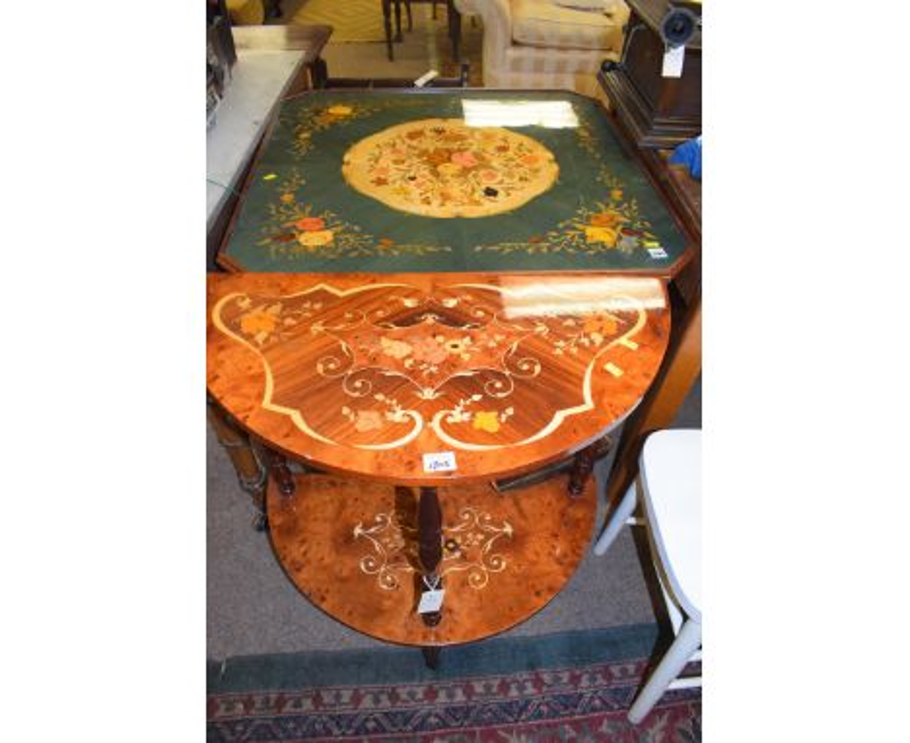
By my estimate, the lower oval shelf near (471, 568) is 43.3 inches from the camera.
The image puts the italian marquetry table near (448, 187) at a depth of 43.8 inches.
In camera coordinates, point (280, 212) has a depth of 41.4 inches.
The distance between the lens and point (304, 625) is 46.1 inches.
From the viewpoint of this photo, point (572, 539) is 45.1 inches away.
The z-distance from the camera to point (426, 319) is 34.3 inches.
